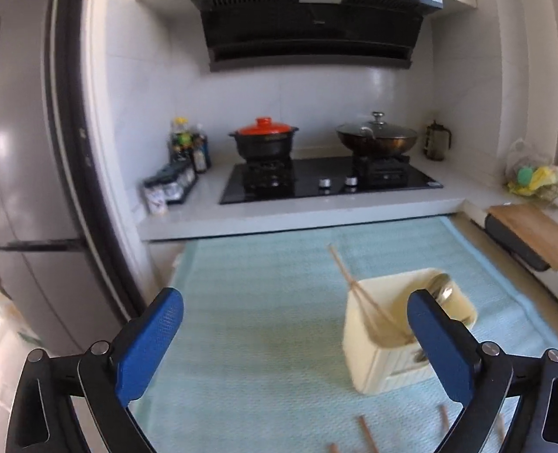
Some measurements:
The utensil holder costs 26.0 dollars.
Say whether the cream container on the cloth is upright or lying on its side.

The cream container is upright.

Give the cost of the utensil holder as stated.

26.0 dollars

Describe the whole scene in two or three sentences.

A kitchen counter holds a black cooktop with two lidded cooking vessels, and a dark range hood hangs above it. In front, a pale blue-green cloth covers a surface with a cream container and several thin sticks. A tall grey appliance stands on the left, and black and blue gripper fingers reach in from the bottom.

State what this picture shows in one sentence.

A kitchen with a stove and cookware at the back and a cloth-covered surface in front, seen between two gripper fingers.

Please tell me the depth of the point at pixel (441, 289) as seen from the camera.

34.1 cm

